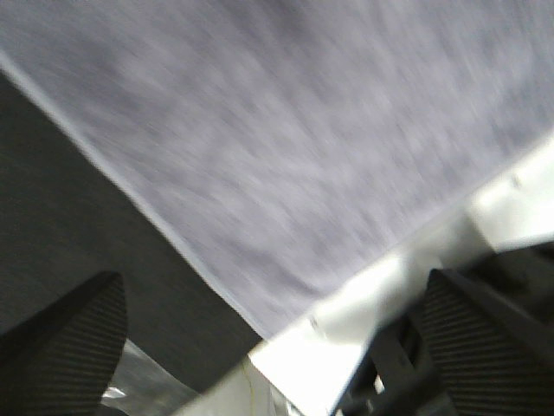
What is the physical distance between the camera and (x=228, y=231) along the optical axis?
0.241 meters

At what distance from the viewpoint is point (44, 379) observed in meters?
0.081

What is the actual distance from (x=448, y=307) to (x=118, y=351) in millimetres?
87

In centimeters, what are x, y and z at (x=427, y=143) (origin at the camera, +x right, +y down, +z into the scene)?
(8.6, -2.6, 24.2)

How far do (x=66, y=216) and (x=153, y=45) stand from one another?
0.097 m

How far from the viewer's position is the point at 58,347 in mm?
86

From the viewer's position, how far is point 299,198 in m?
0.241

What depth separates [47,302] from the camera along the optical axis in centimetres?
23.8

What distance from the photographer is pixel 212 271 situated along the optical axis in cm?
25.1

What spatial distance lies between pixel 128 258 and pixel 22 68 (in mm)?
107

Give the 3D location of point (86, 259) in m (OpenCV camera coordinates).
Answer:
(-0.101, 0.038, 0.231)

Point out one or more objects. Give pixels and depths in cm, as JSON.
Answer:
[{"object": "desk", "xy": [61, 199], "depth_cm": 21.2}, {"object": "towel", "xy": [285, 130], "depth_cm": 22.0}]

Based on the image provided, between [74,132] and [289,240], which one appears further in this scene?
[289,240]

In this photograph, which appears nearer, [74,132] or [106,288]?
[106,288]

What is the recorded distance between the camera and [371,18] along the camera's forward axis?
0.657 ft

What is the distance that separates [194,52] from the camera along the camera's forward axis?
19.3 cm

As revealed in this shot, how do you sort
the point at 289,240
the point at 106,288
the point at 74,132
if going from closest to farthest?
the point at 106,288 < the point at 74,132 < the point at 289,240

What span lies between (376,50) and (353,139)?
0.046m
